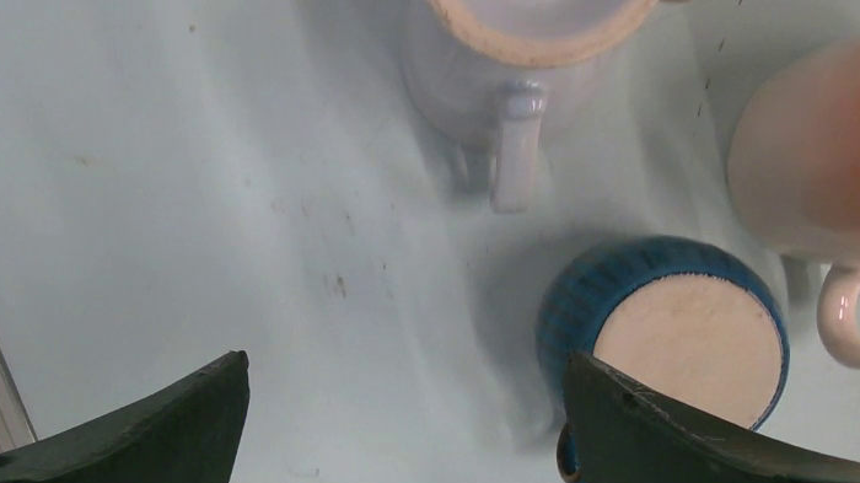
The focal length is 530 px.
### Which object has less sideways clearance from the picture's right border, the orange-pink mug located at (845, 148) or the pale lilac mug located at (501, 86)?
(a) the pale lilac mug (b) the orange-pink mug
b

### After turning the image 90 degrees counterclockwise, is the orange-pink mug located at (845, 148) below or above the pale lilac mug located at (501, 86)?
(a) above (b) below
a

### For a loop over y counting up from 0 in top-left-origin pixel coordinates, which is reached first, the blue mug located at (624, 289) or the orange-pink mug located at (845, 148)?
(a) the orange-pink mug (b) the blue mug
a

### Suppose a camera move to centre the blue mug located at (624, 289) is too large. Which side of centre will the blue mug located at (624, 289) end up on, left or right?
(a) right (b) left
b

